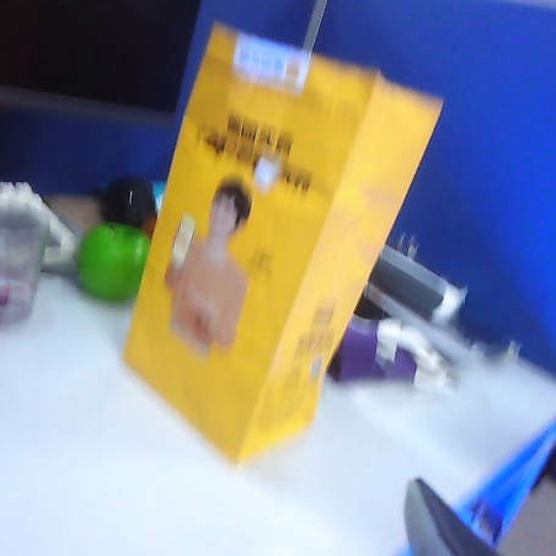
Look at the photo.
Question: width of the bag seen at column 272, row 238, in cm?
Answer: 16.8 centimeters

Question: In this picture, how far from the camera is the bag seen at column 272, row 238, in cm?
Answer: 37.4 centimeters

Question: How long is it, the bag seen at column 272, row 238, in cm?
Answer: 28.1 centimeters

